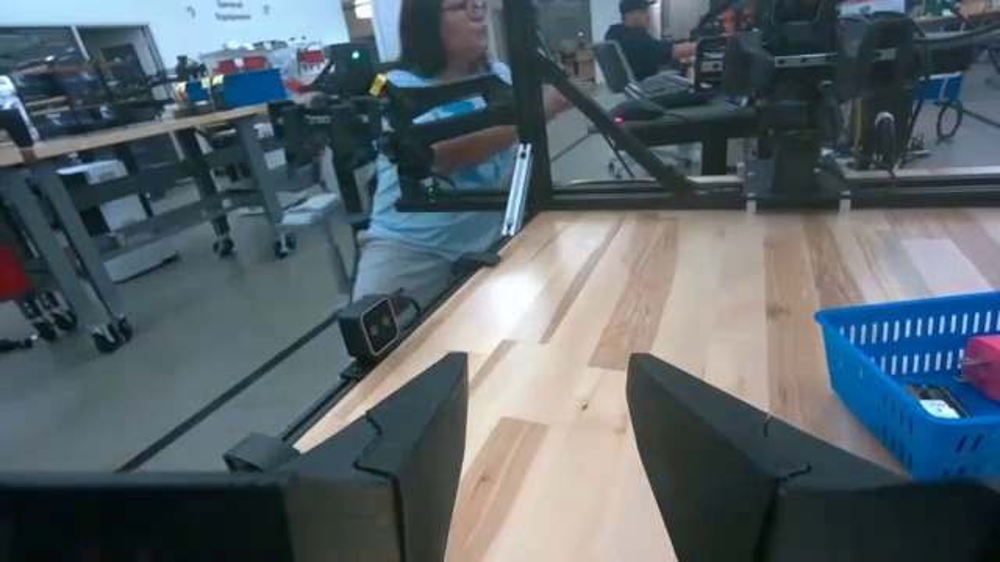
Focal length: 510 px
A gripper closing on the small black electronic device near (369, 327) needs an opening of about 5.3 cm.
